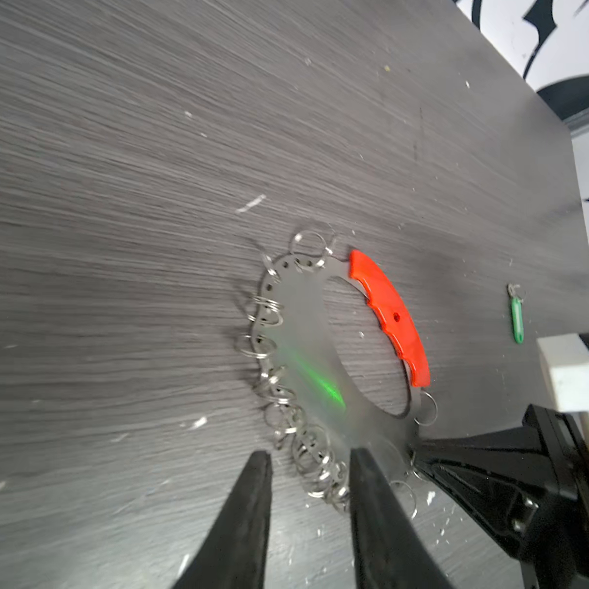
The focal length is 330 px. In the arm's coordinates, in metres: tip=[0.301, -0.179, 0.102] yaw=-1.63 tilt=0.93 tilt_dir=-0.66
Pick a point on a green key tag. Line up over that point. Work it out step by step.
Green key tag: pixel (518, 320)
Spot straight below the gripper: (202, 431)
Error right in the image ≈ 0.353 m
Error up in the image ≈ 0.079 m
Image right, in the arm's axes = (cos(yaw), sin(yaw)) = (cos(-1.63), sin(-1.63)) = (-0.059, -0.998)
Image up, in the arm's axes = (-sin(yaw), cos(yaw)) = (0.998, -0.059)
Move = error right * image right + error up * image up = 0.353 * (-0.059, -0.998) + 0.079 * (0.998, -0.059) = (0.058, -0.357) m
Goal = tip + move = (0.301, -0.179) + (0.058, -0.357) = (0.359, -0.536) m
Length of the move = sqrt(0.058^2 + (-0.357)^2) = 0.362 m
Lined up before the move (within 0.02 m)? 0.362 >= 0.02, so no
